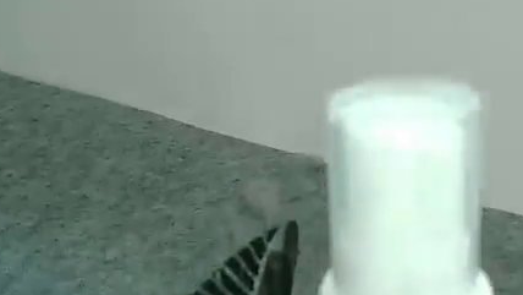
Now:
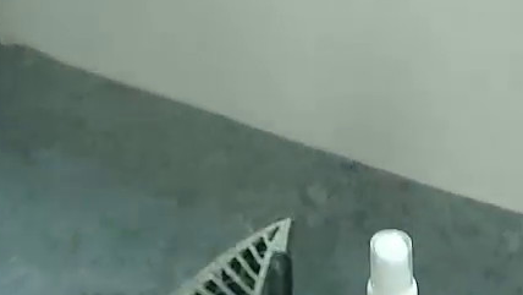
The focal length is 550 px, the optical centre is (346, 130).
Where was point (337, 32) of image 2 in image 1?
out of view
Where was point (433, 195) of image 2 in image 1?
hidden
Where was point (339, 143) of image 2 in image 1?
[303, 137]
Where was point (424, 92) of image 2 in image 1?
[434, 32]
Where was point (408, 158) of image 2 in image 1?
hidden
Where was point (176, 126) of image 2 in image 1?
[66, 122]
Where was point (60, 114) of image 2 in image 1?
out of view
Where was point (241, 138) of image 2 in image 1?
[159, 136]
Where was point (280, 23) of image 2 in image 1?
out of view
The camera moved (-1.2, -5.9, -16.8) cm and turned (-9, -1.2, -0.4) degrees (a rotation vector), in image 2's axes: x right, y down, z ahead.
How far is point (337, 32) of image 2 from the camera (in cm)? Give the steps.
In image 1: out of view, so can't triangulate
Estimated depth ≈ 43.2 cm
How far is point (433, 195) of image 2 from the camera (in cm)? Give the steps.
In image 1: hidden, so can't triangulate
Estimated depth ≈ 45.9 cm
